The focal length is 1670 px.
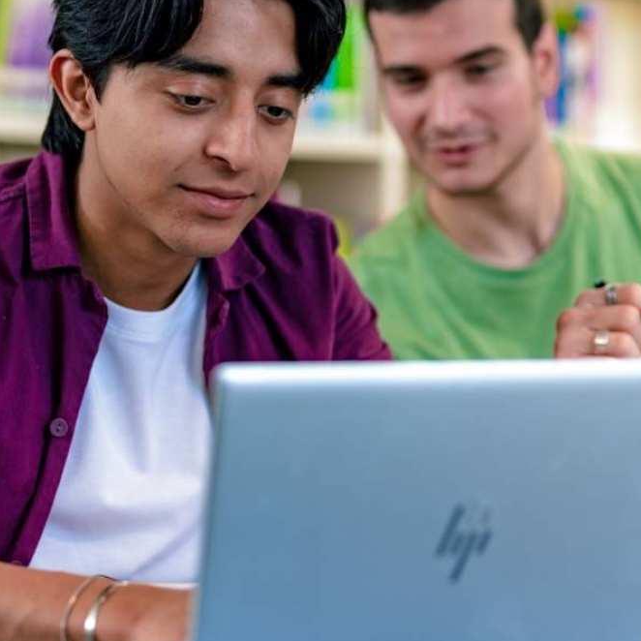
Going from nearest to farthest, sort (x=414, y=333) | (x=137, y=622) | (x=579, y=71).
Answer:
1. (x=137, y=622)
2. (x=414, y=333)
3. (x=579, y=71)

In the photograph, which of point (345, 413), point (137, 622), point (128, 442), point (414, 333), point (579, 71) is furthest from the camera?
point (579, 71)

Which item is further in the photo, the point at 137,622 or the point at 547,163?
the point at 547,163

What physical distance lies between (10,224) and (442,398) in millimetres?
714

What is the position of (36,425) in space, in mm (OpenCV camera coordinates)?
(-242, 89, 1436)

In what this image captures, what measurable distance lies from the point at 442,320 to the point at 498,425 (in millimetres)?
1400

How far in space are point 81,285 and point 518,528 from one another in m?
0.68

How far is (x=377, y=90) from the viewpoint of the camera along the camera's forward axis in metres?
3.15

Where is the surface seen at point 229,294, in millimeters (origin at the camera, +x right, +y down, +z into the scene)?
(-87, -25, 1609)

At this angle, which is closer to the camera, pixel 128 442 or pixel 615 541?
pixel 615 541

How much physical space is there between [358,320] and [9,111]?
1203 millimetres

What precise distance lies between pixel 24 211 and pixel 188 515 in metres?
0.31

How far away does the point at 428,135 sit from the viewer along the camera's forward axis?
229 centimetres

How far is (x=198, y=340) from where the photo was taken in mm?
1587

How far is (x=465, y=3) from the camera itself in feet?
7.43

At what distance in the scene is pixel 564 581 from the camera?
36.4 inches

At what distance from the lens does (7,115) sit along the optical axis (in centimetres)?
275

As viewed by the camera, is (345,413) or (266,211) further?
(266,211)

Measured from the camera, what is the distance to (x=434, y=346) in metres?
2.24

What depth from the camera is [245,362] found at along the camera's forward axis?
160 cm

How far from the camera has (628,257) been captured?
235 centimetres

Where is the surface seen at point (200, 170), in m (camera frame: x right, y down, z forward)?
(-0.10, -0.13, 1.42)

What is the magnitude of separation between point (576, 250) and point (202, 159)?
102 centimetres
